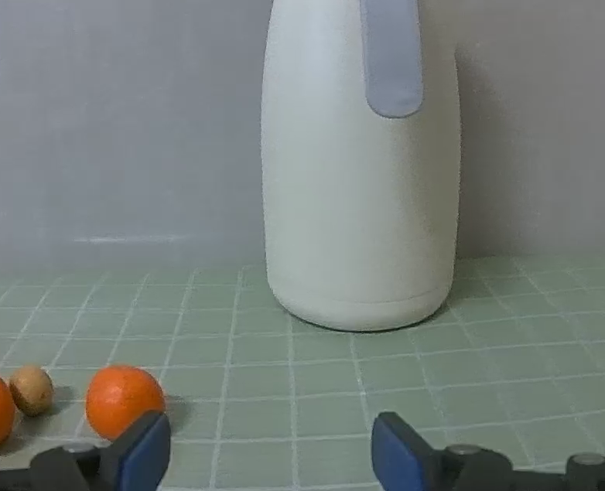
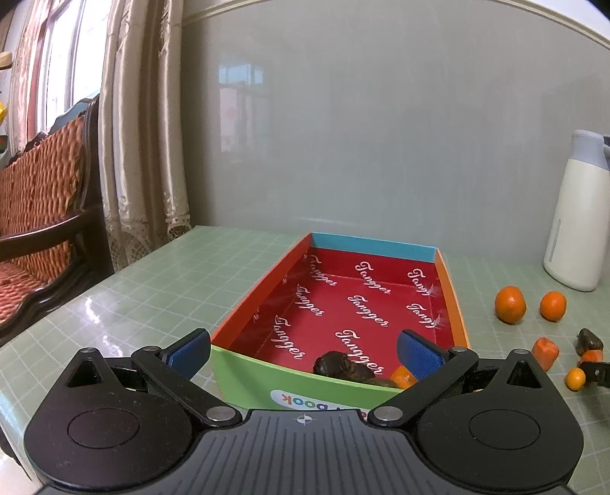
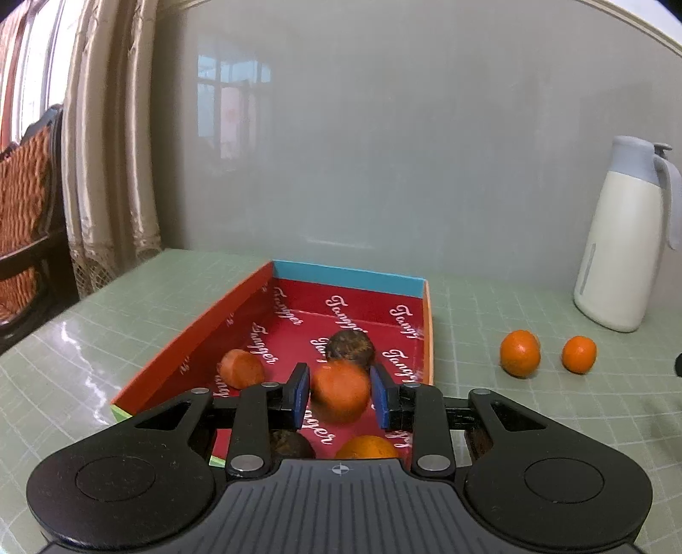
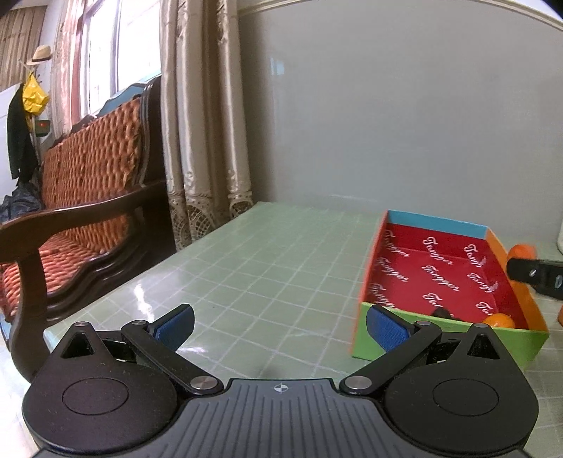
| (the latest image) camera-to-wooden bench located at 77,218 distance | 433 mm |
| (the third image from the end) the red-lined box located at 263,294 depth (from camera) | 243 mm |
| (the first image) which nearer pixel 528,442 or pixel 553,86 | pixel 528,442 |
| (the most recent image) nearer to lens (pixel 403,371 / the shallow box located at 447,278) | pixel 403,371 |
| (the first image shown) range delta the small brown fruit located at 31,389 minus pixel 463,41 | -149 mm |
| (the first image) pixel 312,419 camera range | 276 mm |
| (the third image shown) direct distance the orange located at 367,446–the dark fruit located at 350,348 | 105 mm |
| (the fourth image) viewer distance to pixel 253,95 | 582 mm |
